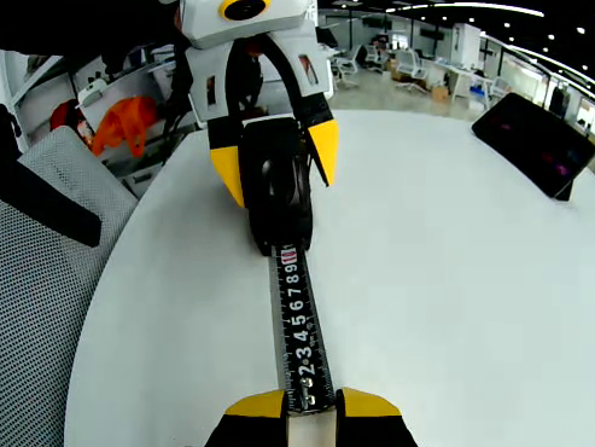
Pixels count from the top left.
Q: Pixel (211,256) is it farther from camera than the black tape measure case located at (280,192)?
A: yep
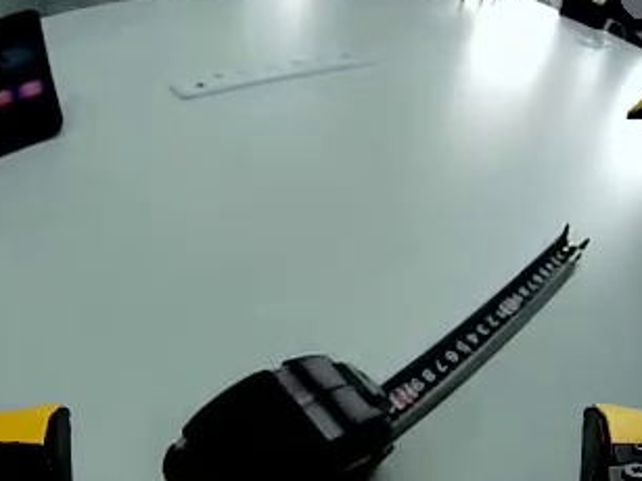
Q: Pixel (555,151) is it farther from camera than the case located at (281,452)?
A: yep
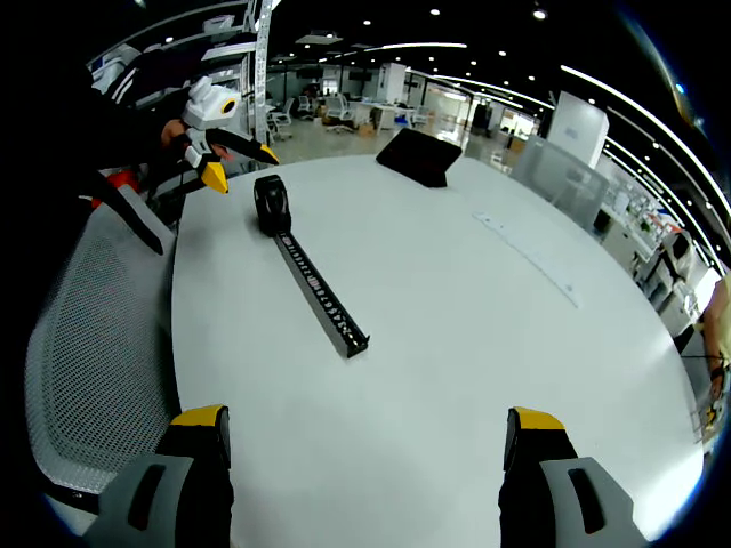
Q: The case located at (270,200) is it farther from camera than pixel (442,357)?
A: yep
